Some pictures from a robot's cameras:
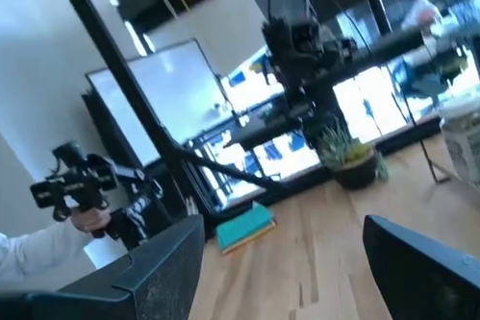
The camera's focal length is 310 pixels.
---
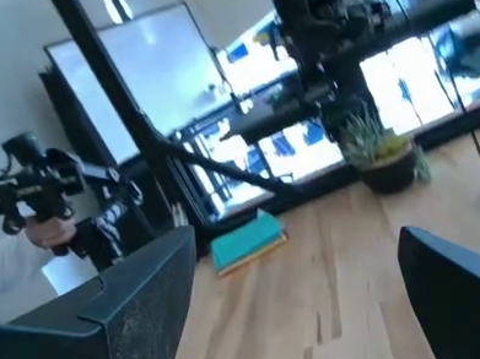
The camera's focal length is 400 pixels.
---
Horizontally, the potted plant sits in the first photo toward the right.
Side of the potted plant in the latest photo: right.
